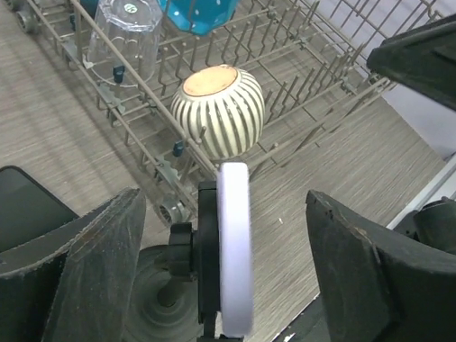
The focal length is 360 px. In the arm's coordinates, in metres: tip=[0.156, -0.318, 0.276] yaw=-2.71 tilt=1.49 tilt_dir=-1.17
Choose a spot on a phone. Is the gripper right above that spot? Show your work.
Phone: pixel (234, 246)
Going straight down, the gripper lands at: (225, 200)
Gap right in the image ≈ 0.003 m
Gap up in the image ≈ -0.019 m
Image right, in the arm's axes = (cos(yaw), sin(yaw)) = (cos(-2.71), sin(-2.71)) = (-0.908, -0.418)
Image up, in the arm's axes = (-sin(yaw), cos(yaw)) = (0.418, -0.908)
Move = gap right × image right + gap up × image up = 0.003 × (-0.908, -0.418) + (-0.019) × (0.418, -0.908) = (-0.011, 0.016) m
Target = tip + move = (0.156, -0.318) + (-0.011, 0.016) = (0.145, -0.302) m
Length of the move = √((-0.011)² + 0.016²) = 0.019 m
Lined up (within 0.02 m)? 0.019 < 0.02, so yes
